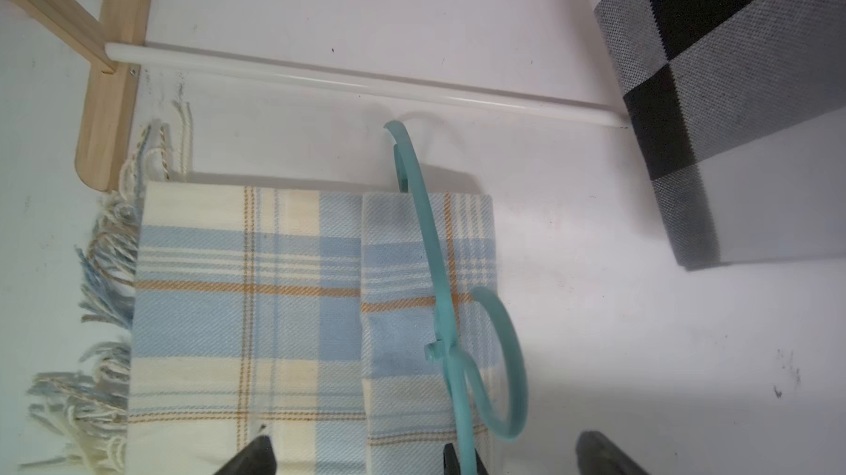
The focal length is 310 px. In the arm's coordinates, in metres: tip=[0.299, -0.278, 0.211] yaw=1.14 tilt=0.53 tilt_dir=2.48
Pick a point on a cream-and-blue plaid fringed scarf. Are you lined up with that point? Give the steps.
Cream-and-blue plaid fringed scarf: pixel (284, 333)
Where the gripper would land: (400, 338)
Gap right in the image: about -0.102 m
Gap up in the image: about 0.007 m
Image right, in the arm's axes = (cos(yaw), sin(yaw)) = (cos(1.14), sin(1.14)) = (0.418, 0.909)
Image up, in the arm's axes = (-sin(yaw), cos(yaw)) = (-0.909, 0.418)
Move = gap right * image right + gap up * image up = -0.102 * (0.418, 0.909) + 0.007 * (-0.909, 0.418) = (-0.049, -0.090) m
New position = tip + move = (0.299, -0.278) + (-0.049, -0.090) = (0.250, -0.368) m
Length of the move = sqrt((-0.049)^2 + (-0.090)^2) = 0.102 m
Lined up (within 0.02 m)? 0.102 >= 0.02, so no
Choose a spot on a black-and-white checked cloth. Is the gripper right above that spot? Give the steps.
Black-and-white checked cloth: pixel (751, 79)
Where the gripper would land: (400, 338)
Gap right in the image: about 0.210 m
Gap up in the image: about 0.167 m
Image right, in the arm's axes = (cos(yaw), sin(yaw)) = (cos(1.14), sin(1.14)) = (0.418, 0.909)
Image up, in the arm's axes = (-sin(yaw), cos(yaw)) = (-0.909, 0.418)
Move = gap right * image right + gap up * image up = 0.210 * (0.418, 0.909) + 0.167 * (-0.909, 0.418) = (-0.064, 0.261) m
New position = tip + move = (0.299, -0.278) + (-0.064, 0.261) = (0.235, -0.017) m
Length of the move = sqrt((-0.064)^2 + 0.261^2) = 0.269 m
Lined up (within 0.02 m)? 0.269 >= 0.02, so no
